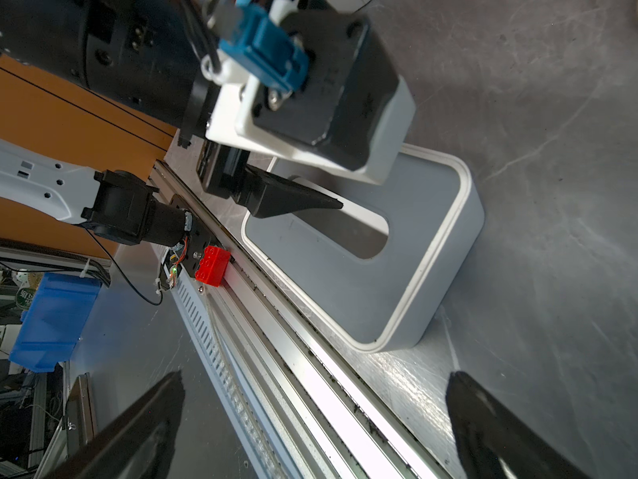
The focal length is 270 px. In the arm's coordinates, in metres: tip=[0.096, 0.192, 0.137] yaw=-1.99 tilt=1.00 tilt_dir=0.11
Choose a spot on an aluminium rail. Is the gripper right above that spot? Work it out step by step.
Aluminium rail: pixel (293, 323)
Going straight down, the gripper lands at: (430, 364)
Error right in the picture ≈ -0.134 m
Error up in the picture ≈ 0.029 m
Picture right, in the arm's axes = (cos(yaw), sin(yaw)) = (cos(-1.99), sin(-1.99)) = (-0.407, -0.913)
Picture up, in the arm's axes = (-sin(yaw), cos(yaw)) = (0.913, -0.407)
Move = error right × picture right + error up × picture up = -0.134 × (-0.407, -0.913) + 0.029 × (0.913, -0.407) = (0.081, 0.111) m
New position = tip + move = (0.096, 0.192) + (0.081, 0.111) = (0.177, 0.303) m
Length of the move = √(0.081² + 0.111²) = 0.137 m
Lined up (within 0.02 m)? 0.137 ≥ 0.02, so no
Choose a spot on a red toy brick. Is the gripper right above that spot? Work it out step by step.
Red toy brick: pixel (212, 266)
Going straight down, the gripper lands at: (430, 364)
Error right in the picture ≈ -0.265 m
Error up in the picture ≈ 0.101 m
Picture right, in the arm's axes = (cos(yaw), sin(yaw)) = (cos(-1.99), sin(-1.99)) = (-0.407, -0.913)
Picture up, in the arm's axes = (-sin(yaw), cos(yaw)) = (0.913, -0.407)
Move = error right × picture right + error up × picture up = -0.265 × (-0.407, -0.913) + 0.101 × (0.913, -0.407) = (0.200, 0.201) m
New position = tip + move = (0.096, 0.192) + (0.200, 0.201) = (0.296, 0.393) m
Length of the move = √(0.200² + 0.201²) = 0.284 m
Lined up (within 0.02 m)? 0.284 ≥ 0.02, so no
